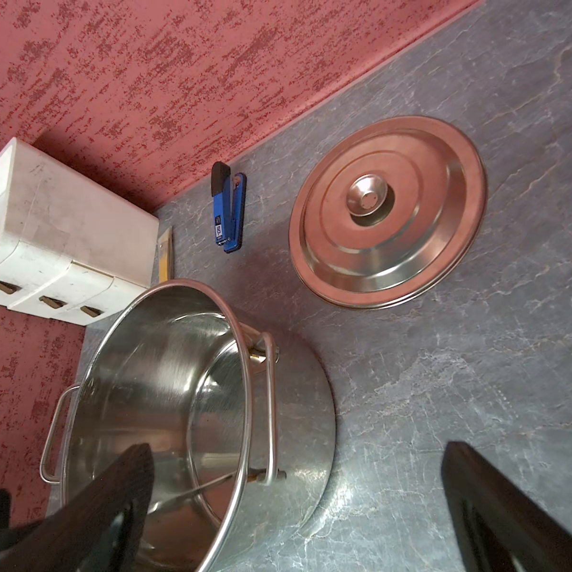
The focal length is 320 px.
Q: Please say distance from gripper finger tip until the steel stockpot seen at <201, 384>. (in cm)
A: 42.7
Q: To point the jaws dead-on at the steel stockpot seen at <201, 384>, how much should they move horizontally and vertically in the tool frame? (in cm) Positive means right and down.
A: -14.2, 26.2
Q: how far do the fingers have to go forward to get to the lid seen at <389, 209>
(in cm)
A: 33.2
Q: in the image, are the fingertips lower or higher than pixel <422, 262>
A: lower
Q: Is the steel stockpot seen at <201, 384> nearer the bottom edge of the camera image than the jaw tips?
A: no
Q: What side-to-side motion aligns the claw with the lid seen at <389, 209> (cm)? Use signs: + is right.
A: 11.7
